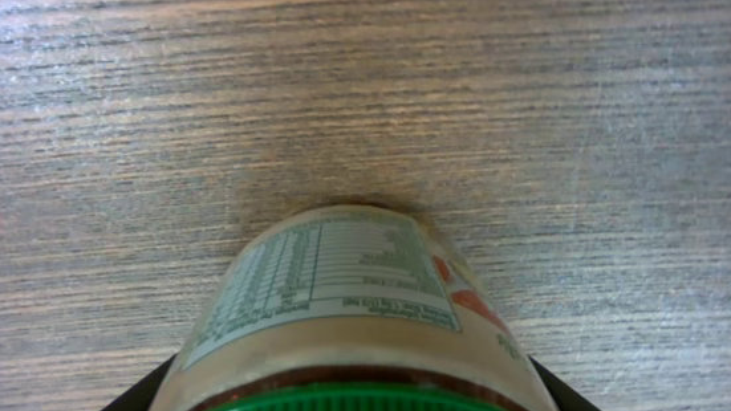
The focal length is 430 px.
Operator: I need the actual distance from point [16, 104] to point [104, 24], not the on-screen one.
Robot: roughly 2.7 centimeters
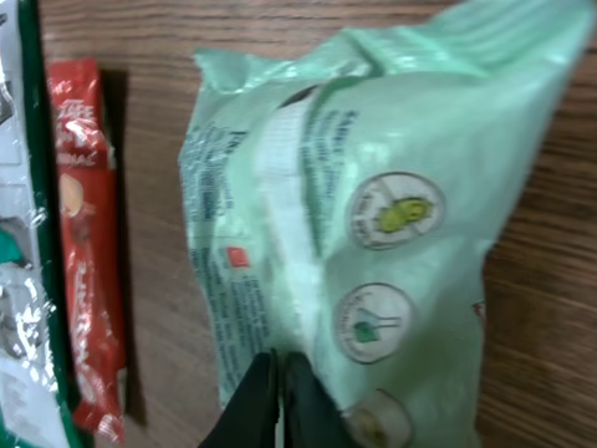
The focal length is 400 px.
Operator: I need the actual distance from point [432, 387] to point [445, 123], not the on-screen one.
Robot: roughly 4.7 centimeters
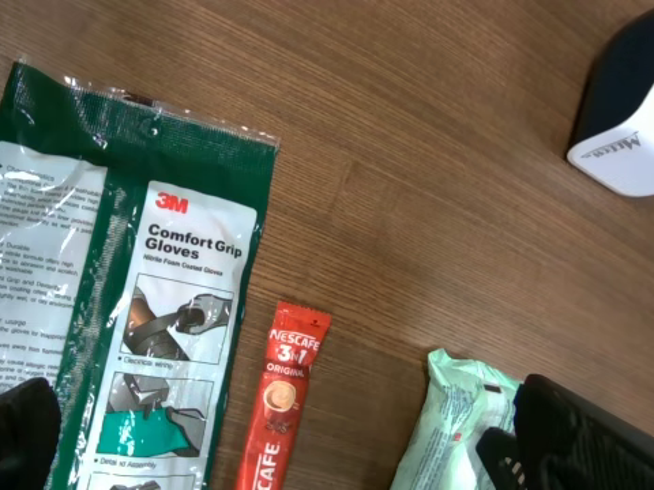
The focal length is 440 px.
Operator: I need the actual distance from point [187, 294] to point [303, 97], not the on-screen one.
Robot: roughly 13.5 centimeters
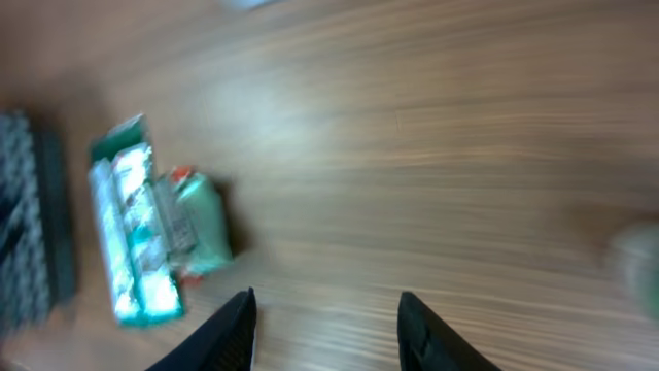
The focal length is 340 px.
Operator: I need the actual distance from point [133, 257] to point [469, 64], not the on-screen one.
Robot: roughly 49.3 centimeters
